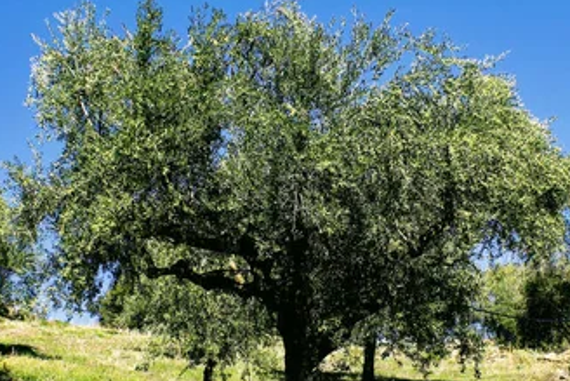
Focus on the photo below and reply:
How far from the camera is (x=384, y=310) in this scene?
19092 mm

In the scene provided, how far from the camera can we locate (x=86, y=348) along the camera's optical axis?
43272mm

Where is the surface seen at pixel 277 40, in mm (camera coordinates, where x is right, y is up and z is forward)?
(-168, 3437, 17607)

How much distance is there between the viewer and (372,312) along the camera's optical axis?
18.7 m

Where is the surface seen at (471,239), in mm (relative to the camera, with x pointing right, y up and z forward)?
(4353, -1130, 17287)

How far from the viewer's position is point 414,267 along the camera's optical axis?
17.9 metres

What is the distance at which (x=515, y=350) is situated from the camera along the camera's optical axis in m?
52.5

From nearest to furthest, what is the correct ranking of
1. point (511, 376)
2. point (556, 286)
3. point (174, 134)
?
point (174, 134), point (511, 376), point (556, 286)

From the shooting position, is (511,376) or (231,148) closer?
(231,148)

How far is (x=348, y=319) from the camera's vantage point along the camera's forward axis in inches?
731

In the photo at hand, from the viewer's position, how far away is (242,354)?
27970mm

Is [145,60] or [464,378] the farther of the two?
[464,378]

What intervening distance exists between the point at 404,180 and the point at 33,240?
951cm

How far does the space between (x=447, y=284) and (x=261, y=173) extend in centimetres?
631

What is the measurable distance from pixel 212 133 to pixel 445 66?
567cm

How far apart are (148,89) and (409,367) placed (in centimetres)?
3690

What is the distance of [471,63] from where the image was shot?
17.9 m

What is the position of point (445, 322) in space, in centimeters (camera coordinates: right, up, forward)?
(460, -378, 2115)

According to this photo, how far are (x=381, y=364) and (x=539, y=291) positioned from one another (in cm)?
1472

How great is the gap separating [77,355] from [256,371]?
47.3 feet

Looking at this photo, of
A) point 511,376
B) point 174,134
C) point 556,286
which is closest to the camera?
point 174,134

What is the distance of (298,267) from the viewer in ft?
58.0
